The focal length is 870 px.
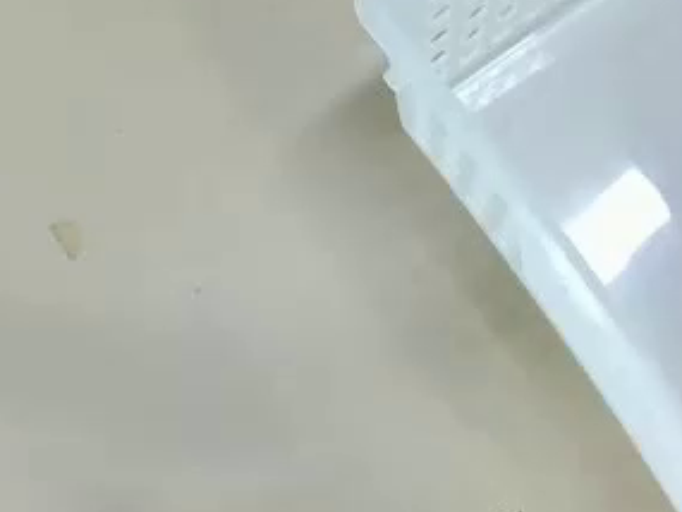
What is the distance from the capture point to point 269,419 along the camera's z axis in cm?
24.5

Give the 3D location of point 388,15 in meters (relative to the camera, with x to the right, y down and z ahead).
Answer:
(0.012, -0.054, 0.191)

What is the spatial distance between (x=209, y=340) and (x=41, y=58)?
0.355 feet

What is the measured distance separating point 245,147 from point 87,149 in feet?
0.162

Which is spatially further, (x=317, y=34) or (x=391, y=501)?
(x=317, y=34)

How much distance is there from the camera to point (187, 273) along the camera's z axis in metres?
0.252

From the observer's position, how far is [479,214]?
242 mm

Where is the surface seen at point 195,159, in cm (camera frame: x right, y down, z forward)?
(-4.4, -3.0, 25.9)

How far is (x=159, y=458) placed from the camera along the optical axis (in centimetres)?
24.3

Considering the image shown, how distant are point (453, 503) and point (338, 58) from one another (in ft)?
0.448

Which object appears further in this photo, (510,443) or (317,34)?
(317,34)

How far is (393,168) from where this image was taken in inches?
10.14

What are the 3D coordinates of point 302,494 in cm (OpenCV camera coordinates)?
(-1.0, 6.7, 24.1)

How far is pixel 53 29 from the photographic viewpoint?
267 millimetres

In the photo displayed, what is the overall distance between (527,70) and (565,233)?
0.051 meters

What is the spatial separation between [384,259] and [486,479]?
0.070 meters

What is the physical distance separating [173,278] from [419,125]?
0.280ft

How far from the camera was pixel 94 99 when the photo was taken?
0.862 feet

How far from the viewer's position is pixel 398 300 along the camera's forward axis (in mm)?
251

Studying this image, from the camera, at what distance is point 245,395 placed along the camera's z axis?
0.246 meters
